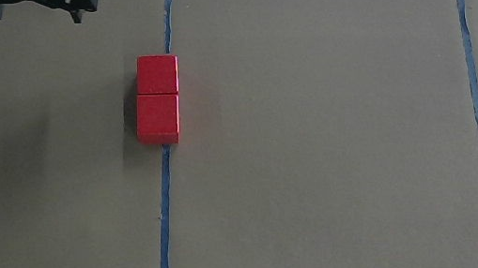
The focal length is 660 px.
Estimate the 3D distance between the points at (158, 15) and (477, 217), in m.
0.471
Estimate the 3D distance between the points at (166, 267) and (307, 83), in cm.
29.1
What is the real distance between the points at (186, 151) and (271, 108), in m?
0.122
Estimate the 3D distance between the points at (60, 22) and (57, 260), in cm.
30.5
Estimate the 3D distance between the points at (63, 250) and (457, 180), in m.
0.483
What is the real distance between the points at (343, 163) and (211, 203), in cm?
17.2
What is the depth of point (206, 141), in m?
0.821
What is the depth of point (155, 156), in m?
0.815
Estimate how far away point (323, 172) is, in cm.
80.7
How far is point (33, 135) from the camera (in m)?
0.820
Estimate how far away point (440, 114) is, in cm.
83.4
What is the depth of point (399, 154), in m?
0.819
